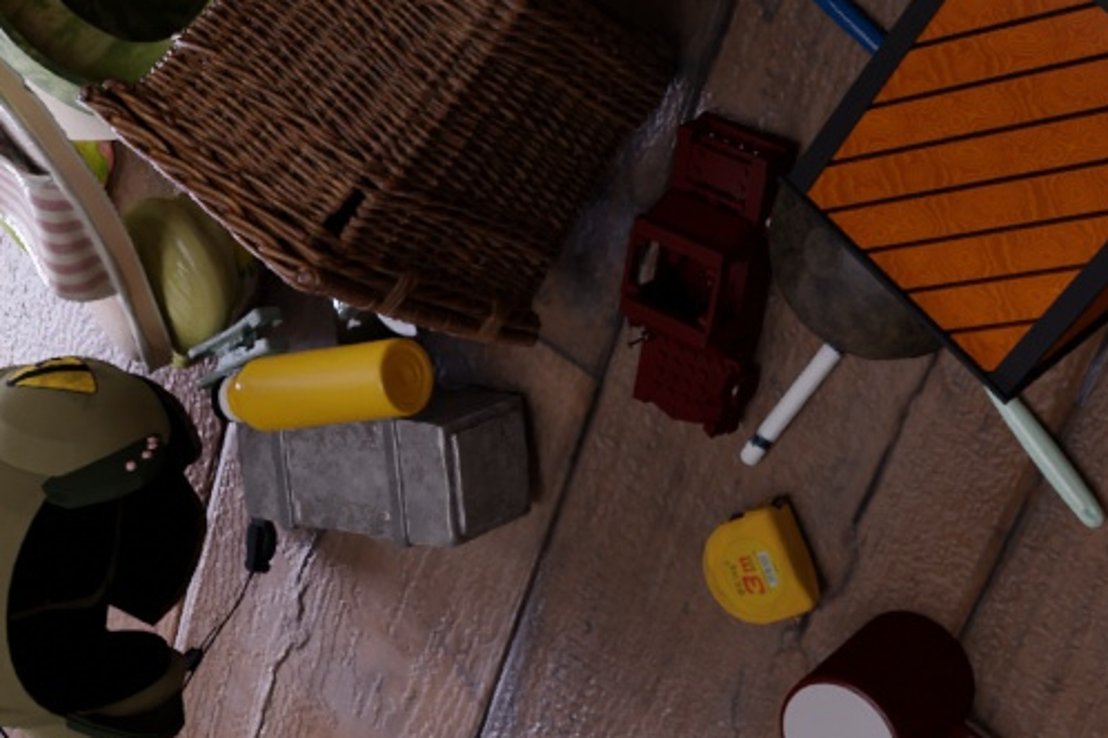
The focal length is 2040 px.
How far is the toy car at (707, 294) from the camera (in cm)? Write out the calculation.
Edge pixels: (726, 116), (674, 421)
Real size ~ 16.2 cm
Size in the image = sqrt((726 - 674)**2 + (421 - 116)**2) = 309 px
Distance from the camera = focal length * real size / size in the image = 2040 * 16.2 / 309 = 107.0 cm
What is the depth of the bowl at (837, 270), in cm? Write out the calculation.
Edge pixels: (778, 191), (936, 353)
Real size ~ 11.0 cm
Size in the image = sqrt((936 - 778)**2 + (353 - 191)**2) = 226 px
Distance from the camera = focal length * real size / size in the image = 2040 * 11.0 / 226 = 99.3 cm
